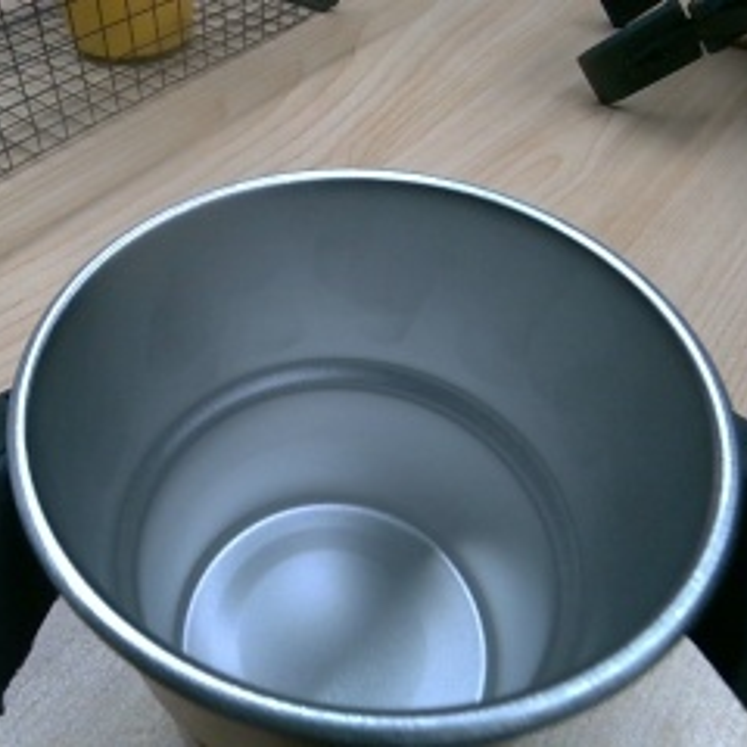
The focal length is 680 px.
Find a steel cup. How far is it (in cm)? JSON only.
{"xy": [375, 452], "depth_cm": 11.5}
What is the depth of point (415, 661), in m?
0.110
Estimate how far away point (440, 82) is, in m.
0.300
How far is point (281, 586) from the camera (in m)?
0.123
